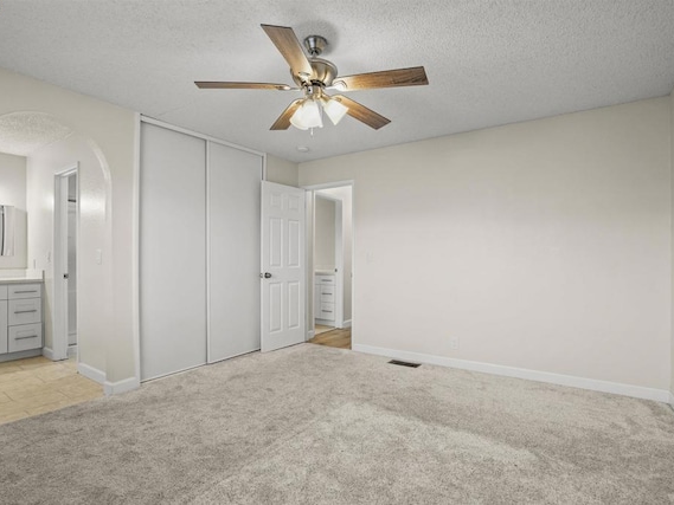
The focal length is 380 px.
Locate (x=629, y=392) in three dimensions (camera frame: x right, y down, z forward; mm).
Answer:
(2384, 1140, 3165)

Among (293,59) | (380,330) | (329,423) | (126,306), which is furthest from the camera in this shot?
(380,330)

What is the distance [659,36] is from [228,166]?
3664 mm

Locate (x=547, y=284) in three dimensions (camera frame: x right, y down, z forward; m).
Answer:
(1.92, 0.29, 3.52)

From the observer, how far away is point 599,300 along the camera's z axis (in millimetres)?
3292

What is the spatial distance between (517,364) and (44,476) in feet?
12.0

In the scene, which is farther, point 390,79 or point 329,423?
point 329,423

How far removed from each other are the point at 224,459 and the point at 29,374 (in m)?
2.92

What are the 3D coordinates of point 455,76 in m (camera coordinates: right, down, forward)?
(0.84, -1.25, 2.71)

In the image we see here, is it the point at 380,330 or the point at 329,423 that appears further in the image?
the point at 380,330

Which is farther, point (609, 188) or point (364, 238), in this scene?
point (364, 238)

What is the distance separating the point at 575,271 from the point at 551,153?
109 centimetres

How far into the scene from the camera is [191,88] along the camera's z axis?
2852 millimetres

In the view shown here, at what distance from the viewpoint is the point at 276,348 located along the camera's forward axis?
460 centimetres

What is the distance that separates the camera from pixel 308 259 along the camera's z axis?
5214 millimetres

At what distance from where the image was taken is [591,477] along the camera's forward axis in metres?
2.00

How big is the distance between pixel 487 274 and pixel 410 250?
0.85 m

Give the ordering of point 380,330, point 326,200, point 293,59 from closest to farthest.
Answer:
point 293,59 → point 380,330 → point 326,200

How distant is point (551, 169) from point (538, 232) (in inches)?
22.8

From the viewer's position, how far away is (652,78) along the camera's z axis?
277 centimetres

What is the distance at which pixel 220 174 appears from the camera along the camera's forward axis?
4.13m

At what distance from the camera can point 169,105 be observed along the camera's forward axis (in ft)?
10.4

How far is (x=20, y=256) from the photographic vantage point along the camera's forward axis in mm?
4565
